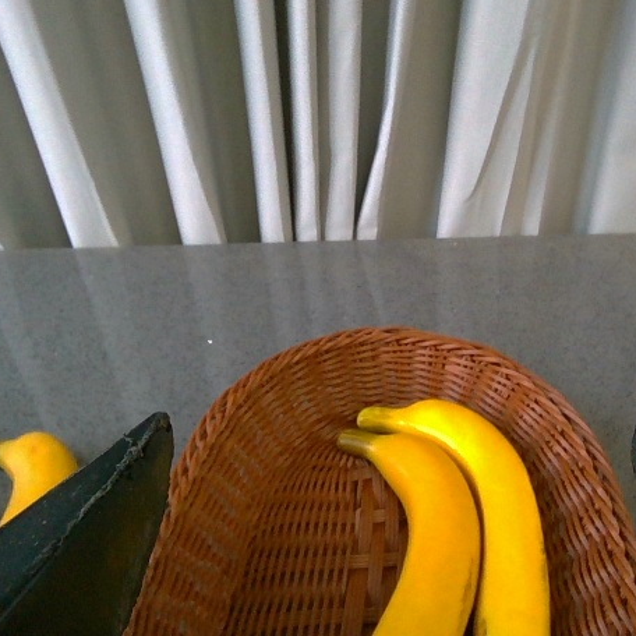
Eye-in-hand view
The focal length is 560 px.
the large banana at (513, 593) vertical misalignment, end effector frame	down 17.2 centimeters
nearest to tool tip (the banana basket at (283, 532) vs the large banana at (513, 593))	the large banana
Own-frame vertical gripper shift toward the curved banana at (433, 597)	down
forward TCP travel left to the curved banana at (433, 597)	7.4 centimeters
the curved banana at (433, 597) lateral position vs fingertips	right 2.6 centimeters
